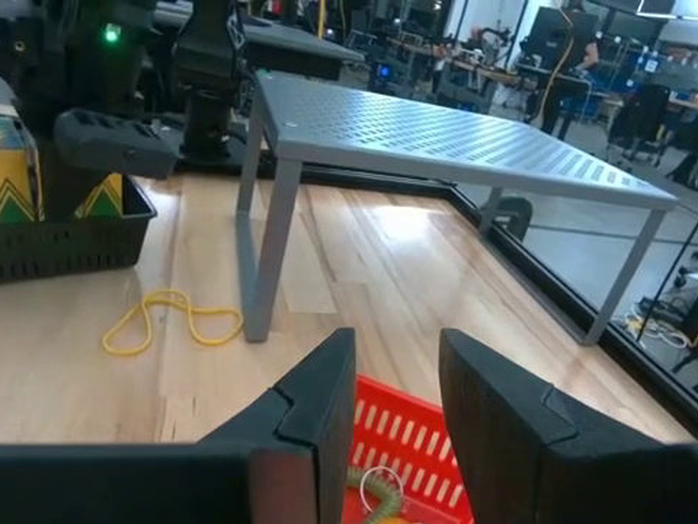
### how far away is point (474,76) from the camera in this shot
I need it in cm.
321.3 centimetres

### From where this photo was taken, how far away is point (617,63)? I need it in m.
3.295 metres

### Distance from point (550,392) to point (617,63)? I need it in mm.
4005 millimetres

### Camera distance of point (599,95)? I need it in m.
3.276 metres

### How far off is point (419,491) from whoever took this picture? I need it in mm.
253 millimetres

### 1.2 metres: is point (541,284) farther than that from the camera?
nope

